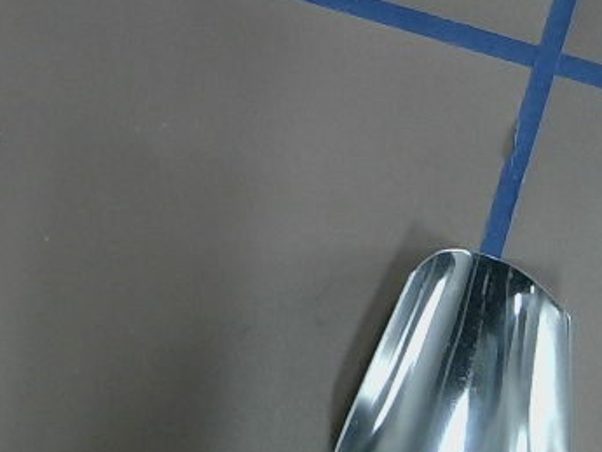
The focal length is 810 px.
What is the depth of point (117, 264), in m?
0.348
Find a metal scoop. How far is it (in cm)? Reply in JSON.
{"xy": [454, 438], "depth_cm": 32.4}
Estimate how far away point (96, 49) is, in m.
0.349
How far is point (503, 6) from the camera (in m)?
0.352
